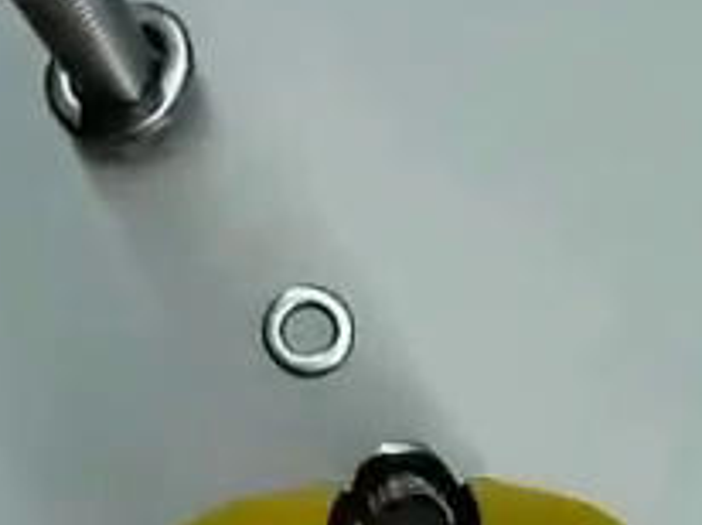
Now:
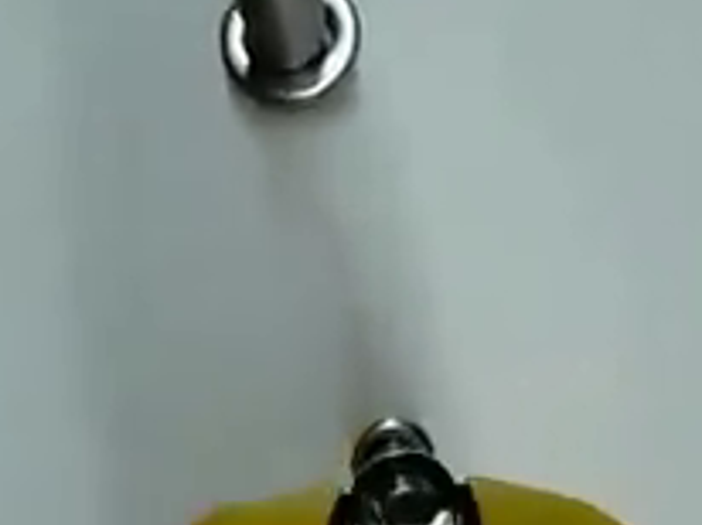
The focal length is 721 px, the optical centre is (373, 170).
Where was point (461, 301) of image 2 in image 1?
[386, 295]
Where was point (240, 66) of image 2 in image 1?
[72, 112]
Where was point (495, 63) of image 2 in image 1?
[348, 35]
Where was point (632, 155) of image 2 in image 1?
[526, 82]
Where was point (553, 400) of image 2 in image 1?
[530, 372]
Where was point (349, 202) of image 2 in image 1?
[229, 226]
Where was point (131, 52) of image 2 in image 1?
out of view
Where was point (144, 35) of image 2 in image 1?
out of view
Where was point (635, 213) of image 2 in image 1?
[550, 140]
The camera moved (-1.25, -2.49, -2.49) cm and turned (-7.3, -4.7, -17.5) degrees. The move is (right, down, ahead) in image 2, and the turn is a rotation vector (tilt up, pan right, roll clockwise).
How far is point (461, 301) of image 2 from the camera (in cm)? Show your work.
Same point in image 1: (386, 295)
Lens distortion: small
Without the rotation = (386, 295) rotated by (7.3, 4.7, 17.5) degrees = (420, 211)
Parallax in y = 211 − 301 = -90 px
Pixels from centre = 211 − 170 = 41 px
Depth = (focal length × move down − pixels from centre × move ahead) / parallax = (721 × (-2.49) − 41 × (-2.49)) / (-90) = (-1795.29 − (-102.09)) / (-90) = -1693.2 / (-90) = 18.8 cm
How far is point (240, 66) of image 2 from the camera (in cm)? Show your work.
Same point in image 1: (72, 112)
Lens distortion: too large to triangulate
Estimated depth ≈ 18.3 cm
